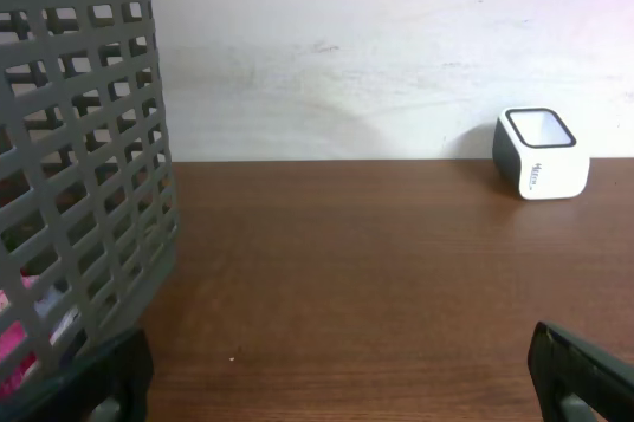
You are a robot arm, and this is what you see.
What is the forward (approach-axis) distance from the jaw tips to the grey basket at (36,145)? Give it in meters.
0.114 meters

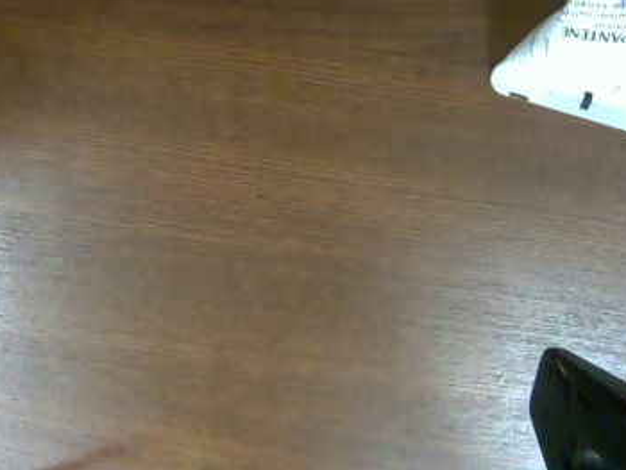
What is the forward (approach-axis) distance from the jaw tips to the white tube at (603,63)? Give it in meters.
0.131 meters

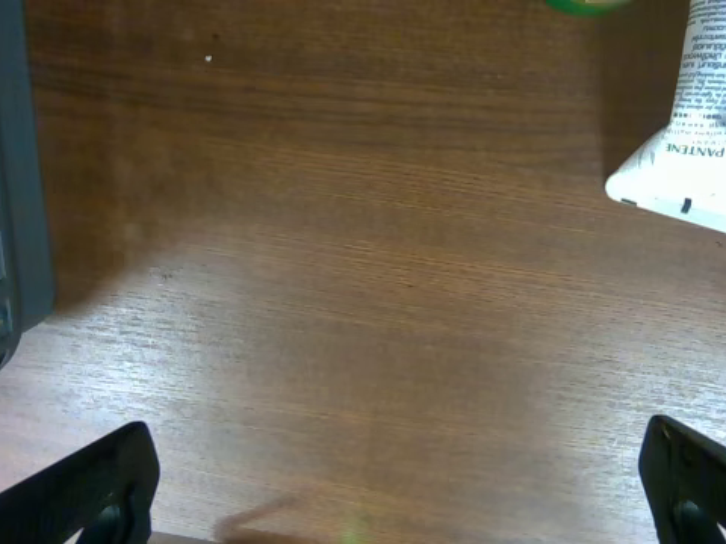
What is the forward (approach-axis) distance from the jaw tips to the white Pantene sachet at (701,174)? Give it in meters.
0.131 meters

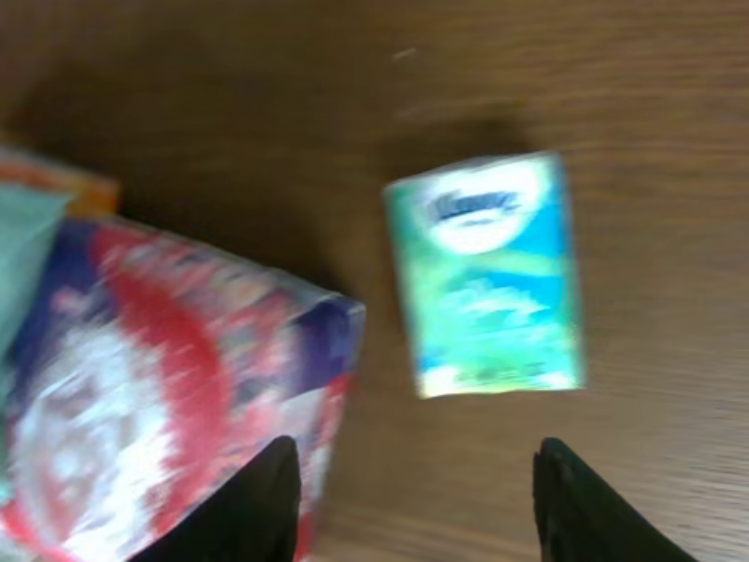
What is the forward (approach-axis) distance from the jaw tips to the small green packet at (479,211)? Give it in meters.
0.083 meters

